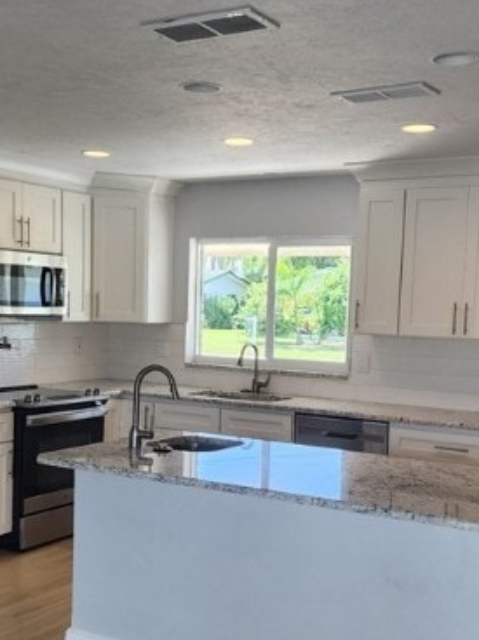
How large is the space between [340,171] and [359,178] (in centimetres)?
32

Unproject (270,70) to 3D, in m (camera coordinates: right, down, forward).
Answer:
(0.11, -0.92, 3.38)

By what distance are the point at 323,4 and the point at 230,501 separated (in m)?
1.74

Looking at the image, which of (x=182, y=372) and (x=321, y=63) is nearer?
(x=321, y=63)

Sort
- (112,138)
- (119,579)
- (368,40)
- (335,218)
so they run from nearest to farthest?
1. (368,40)
2. (119,579)
3. (112,138)
4. (335,218)

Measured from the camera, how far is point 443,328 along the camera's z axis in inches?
207

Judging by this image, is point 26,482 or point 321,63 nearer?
point 321,63

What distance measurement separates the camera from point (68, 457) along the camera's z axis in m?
3.52

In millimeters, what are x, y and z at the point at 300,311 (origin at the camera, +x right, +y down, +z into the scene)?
(419, -53, 6197)

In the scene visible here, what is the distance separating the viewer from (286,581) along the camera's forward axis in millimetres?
3185

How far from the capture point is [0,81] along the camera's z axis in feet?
11.9

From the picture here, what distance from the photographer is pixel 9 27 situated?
2.90 m

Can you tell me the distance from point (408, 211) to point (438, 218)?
0.62 feet

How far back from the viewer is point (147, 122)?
4.36 m

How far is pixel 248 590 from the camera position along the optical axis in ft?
10.7

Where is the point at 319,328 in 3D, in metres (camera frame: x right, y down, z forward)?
(0.55, 0.07, 6.11)

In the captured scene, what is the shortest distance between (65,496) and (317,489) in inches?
115

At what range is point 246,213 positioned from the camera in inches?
249

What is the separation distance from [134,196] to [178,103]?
238 cm

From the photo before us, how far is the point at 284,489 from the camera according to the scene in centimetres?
295

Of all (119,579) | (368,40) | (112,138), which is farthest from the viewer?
(112,138)

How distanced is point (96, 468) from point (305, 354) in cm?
300

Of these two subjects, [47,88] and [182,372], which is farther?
[182,372]
